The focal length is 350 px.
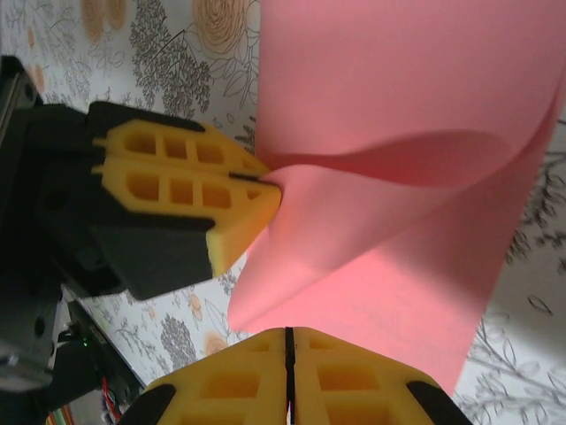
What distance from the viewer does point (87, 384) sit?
0.387 m

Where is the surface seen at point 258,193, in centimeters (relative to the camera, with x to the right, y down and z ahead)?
(-1.0, -0.7, 12.7)

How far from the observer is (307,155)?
0.129m

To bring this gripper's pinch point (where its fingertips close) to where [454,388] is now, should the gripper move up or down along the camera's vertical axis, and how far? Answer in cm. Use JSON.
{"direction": "down", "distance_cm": 2.0}

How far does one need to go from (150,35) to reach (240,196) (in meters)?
0.127

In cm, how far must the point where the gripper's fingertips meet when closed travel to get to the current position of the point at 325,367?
2.4

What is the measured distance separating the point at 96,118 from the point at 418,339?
0.129 metres

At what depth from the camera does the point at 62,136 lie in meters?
0.104

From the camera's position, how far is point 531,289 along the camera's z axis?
0.087 meters

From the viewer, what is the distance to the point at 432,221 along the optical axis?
101 mm

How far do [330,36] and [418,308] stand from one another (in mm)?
92

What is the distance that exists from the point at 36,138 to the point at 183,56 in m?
0.092

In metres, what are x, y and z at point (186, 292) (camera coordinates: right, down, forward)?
(-0.065, 0.052, 0.225)

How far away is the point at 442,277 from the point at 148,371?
30.7cm

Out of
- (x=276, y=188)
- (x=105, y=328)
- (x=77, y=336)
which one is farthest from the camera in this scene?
(x=77, y=336)

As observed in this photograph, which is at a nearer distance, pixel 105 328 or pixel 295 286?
pixel 295 286

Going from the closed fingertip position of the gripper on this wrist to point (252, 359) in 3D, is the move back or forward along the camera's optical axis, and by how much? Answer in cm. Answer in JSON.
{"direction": "back", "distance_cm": 2.1}

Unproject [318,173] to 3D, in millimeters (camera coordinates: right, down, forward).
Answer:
(12, -14, 121)

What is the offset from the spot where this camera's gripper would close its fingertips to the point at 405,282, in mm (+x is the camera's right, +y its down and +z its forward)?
(38, -13, 19)

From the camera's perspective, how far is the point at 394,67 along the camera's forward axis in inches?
3.90

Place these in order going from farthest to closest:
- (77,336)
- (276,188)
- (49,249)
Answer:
(77,336)
(276,188)
(49,249)

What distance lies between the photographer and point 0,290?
0.271 feet

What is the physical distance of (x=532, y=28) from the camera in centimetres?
7.6

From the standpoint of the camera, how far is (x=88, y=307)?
43.1cm

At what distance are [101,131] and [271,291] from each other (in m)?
0.086

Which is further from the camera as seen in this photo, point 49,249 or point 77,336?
point 77,336
